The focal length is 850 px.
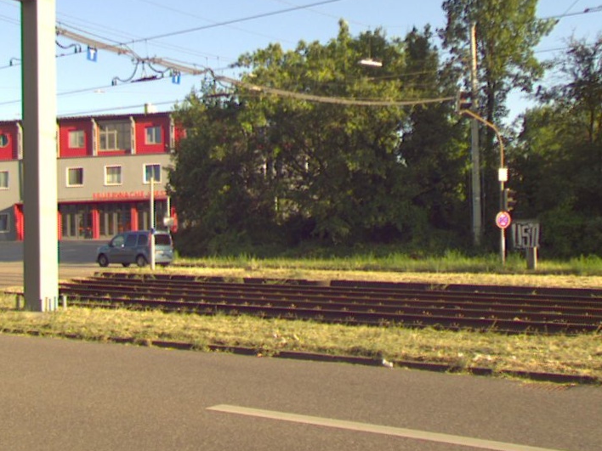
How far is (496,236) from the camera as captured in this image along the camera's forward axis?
139 ft

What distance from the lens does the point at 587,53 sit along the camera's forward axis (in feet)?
128

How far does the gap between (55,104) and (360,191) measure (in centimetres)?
2906

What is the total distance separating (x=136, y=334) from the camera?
12234 mm

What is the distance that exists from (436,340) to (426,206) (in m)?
35.6

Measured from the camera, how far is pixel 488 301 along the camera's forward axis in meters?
19.0

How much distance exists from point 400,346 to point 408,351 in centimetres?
20

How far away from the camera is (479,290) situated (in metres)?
21.6

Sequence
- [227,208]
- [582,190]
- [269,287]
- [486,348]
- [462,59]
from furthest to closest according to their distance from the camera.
[227,208], [462,59], [582,190], [269,287], [486,348]

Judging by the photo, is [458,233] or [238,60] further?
[238,60]

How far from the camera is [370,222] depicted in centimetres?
4193

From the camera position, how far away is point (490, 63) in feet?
141

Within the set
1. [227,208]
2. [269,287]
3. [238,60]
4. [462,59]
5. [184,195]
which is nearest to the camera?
[269,287]

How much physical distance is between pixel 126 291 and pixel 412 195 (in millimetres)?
21954

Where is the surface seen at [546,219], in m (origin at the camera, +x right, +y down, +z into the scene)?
(10.76, -0.27, 38.63)

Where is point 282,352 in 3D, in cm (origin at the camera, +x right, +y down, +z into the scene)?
(-25, 156, 1081)

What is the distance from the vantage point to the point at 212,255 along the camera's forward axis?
1796 inches

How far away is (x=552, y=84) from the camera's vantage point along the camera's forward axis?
3945 centimetres

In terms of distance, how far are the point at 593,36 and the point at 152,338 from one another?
105 ft

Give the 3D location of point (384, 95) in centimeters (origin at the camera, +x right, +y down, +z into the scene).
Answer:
(394, -606, 4098)

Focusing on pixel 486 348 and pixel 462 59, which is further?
pixel 462 59

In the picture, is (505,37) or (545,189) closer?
(505,37)

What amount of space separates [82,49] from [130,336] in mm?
10276
